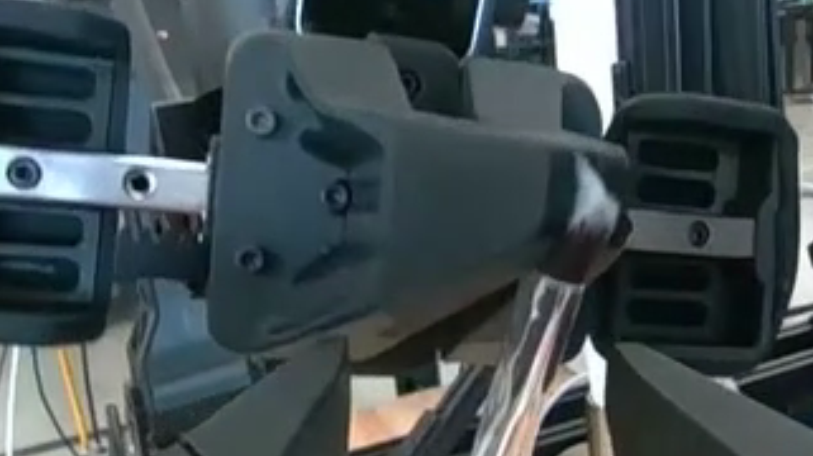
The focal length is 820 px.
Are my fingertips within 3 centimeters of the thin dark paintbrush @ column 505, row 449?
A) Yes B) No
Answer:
A
